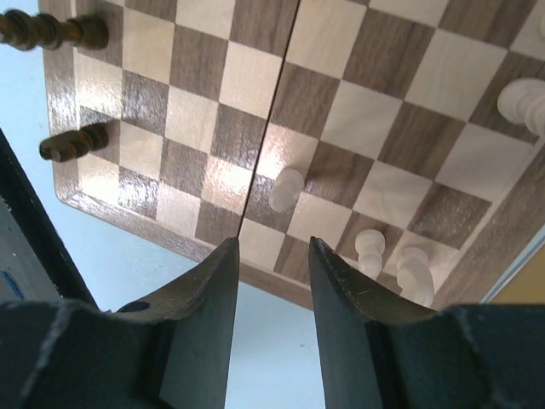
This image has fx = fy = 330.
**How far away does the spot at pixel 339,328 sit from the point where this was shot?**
3.1 inches

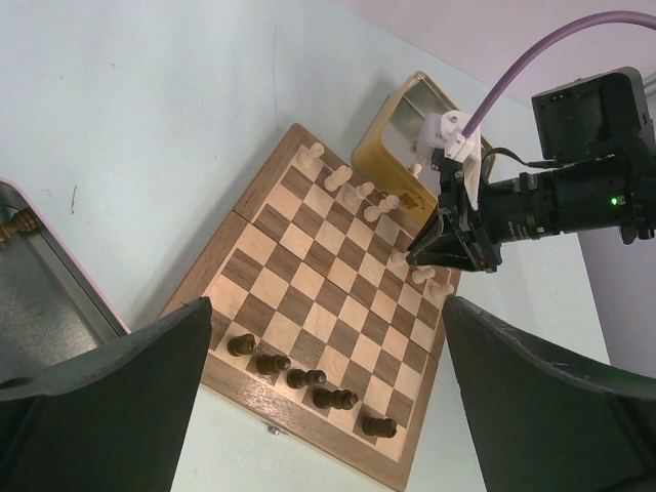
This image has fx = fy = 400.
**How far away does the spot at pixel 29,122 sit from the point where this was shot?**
12.8 inches

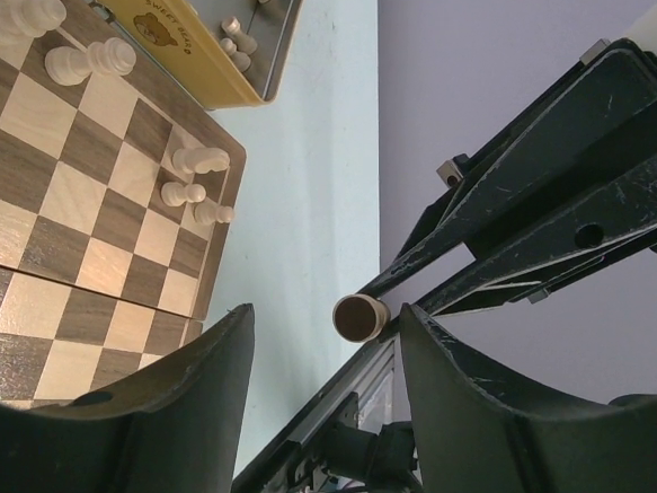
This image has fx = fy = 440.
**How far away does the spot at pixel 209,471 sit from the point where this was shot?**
3.7 inches

